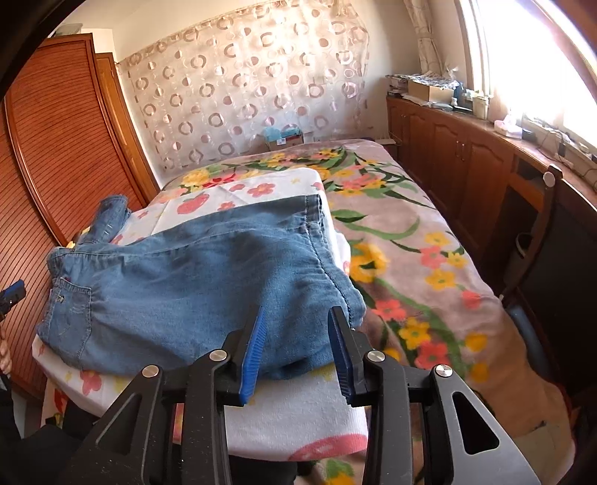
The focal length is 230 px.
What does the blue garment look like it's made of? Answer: It looks like it's made of denim.
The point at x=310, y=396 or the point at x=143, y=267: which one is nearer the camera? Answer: The point at x=310, y=396.
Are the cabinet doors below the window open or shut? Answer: The cabinet doors below the window look shut.
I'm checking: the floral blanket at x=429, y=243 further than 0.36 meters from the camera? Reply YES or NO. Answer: YES
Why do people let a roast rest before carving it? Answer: Resting lets the juices settle back into the meat, so less runs out when it's sliced.
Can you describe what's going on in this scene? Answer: A gripper with two blue-tipped fingers is held over a blue garment spread on a white cloth with red flowers. Behind it is a bed with a colorful floral cover, with wooden furniture on both sides and bright light coming through a window on the right. A sheer curtain patterned with circles hangs on the far wall.
